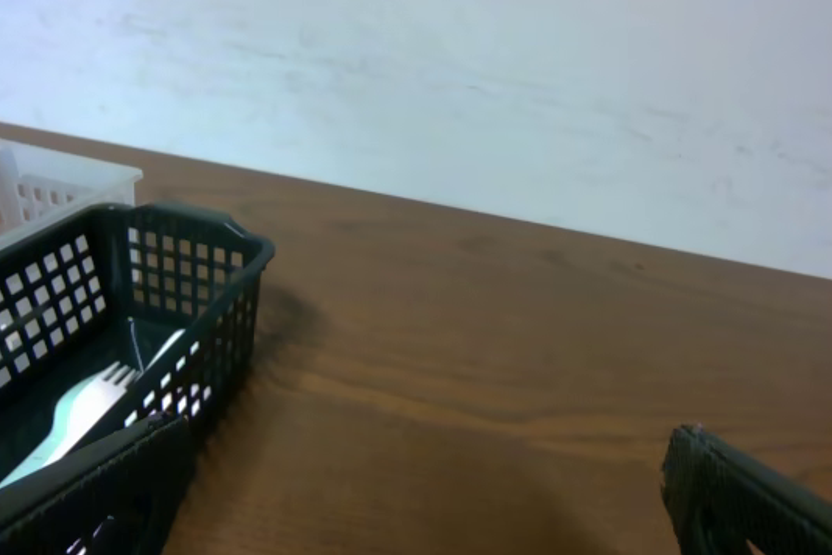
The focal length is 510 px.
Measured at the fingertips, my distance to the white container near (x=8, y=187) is 43.0 centimetres.
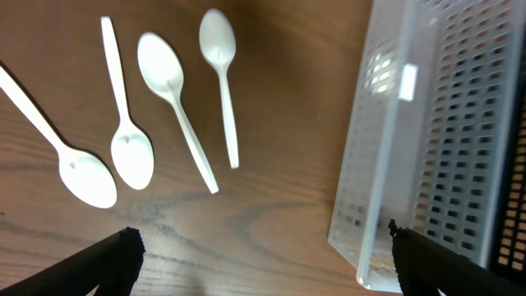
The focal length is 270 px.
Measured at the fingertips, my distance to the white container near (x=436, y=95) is 33.0 centimetres.
